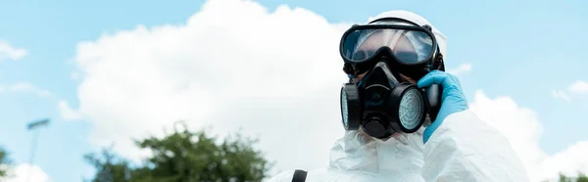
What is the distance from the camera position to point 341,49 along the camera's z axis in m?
2.47

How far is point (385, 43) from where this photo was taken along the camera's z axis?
2.38m

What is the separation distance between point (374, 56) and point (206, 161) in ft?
70.2

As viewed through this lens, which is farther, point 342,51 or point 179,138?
point 179,138

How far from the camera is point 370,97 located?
231 cm

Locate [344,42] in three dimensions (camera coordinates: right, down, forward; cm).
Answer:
(18, -18, 248)

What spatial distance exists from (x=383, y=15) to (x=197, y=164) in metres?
20.7

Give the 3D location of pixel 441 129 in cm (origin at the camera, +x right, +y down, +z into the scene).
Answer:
(44, 12, 202)

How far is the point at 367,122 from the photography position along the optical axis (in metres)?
2.30

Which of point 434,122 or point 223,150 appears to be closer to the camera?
point 434,122

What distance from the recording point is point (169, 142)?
2394cm

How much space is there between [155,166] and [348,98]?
72.2 feet

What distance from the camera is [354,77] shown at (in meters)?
2.46

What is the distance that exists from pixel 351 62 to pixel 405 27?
22 cm

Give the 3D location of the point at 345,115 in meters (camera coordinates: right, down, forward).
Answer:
(0.18, 0.09, 2.42)

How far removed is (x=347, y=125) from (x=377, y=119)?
5.4 inches

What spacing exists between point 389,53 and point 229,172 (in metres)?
21.1

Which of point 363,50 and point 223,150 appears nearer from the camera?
point 363,50

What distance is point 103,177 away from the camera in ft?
78.8

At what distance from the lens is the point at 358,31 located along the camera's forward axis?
2.46 m

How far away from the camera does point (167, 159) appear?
78.0ft
